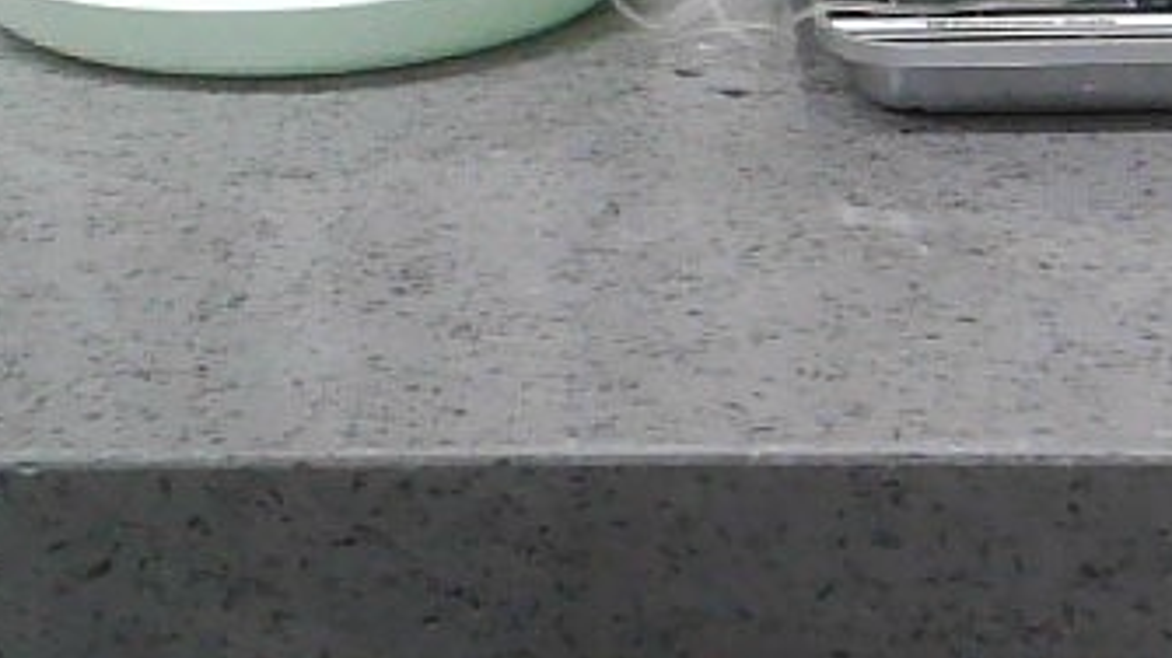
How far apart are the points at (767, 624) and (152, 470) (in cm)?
9.6
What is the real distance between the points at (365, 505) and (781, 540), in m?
0.063
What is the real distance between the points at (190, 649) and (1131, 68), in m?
0.215
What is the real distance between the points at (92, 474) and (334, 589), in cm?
4.0
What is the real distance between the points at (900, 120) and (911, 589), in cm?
13.6
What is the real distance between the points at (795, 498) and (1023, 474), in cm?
3.4
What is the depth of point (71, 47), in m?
0.399
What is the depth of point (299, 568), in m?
0.264
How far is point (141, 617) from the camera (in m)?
0.267
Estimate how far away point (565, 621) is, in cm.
26.8
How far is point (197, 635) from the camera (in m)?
0.268
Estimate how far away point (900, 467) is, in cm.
25.9
